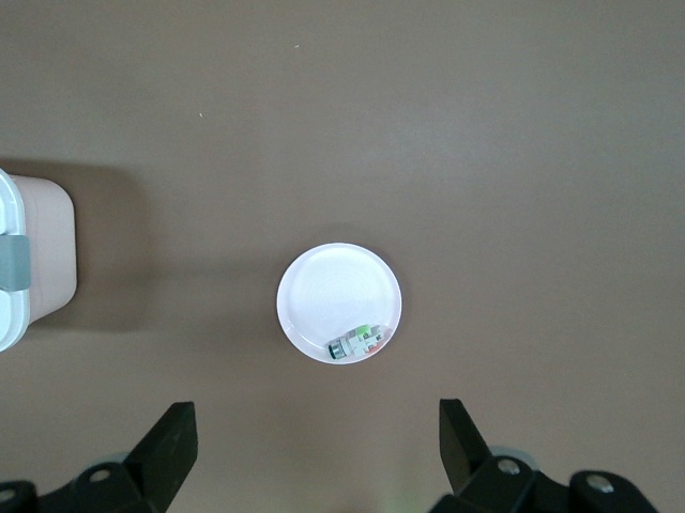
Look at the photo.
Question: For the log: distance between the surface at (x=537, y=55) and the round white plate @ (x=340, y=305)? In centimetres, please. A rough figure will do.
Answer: 45 centimeters

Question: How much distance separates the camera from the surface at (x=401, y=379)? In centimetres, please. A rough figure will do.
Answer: 65 centimeters

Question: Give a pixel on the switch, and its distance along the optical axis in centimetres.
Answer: not in frame

